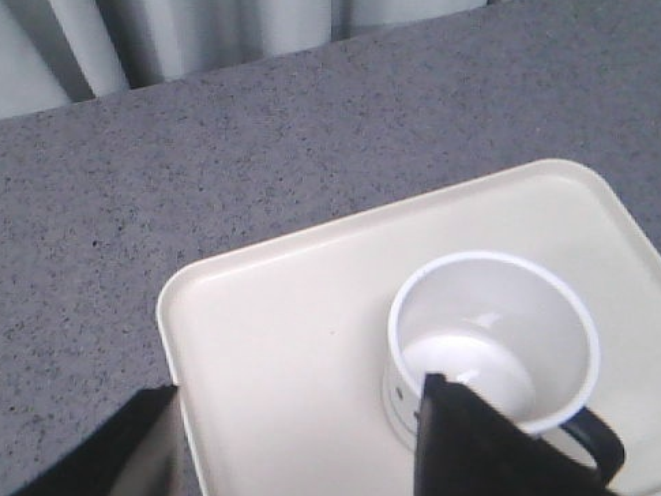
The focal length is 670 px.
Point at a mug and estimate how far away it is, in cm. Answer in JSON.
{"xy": [484, 319], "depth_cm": 36.4}
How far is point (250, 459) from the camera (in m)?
0.367
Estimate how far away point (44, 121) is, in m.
0.500
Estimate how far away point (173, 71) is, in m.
0.530
